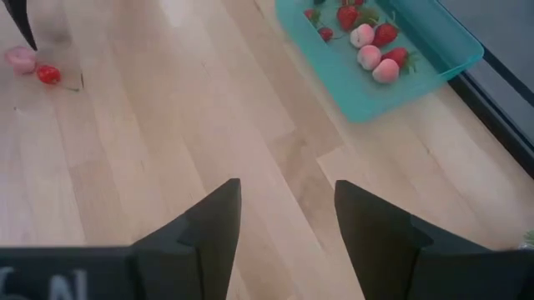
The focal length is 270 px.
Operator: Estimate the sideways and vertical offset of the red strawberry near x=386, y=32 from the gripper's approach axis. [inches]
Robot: Go 6.6 in right and 3.1 in up.
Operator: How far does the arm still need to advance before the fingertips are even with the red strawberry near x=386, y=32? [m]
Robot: I'd say 0.341 m.
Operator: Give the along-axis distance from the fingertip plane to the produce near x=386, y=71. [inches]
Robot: 11.5 in forward.
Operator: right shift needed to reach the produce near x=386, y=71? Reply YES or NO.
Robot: YES
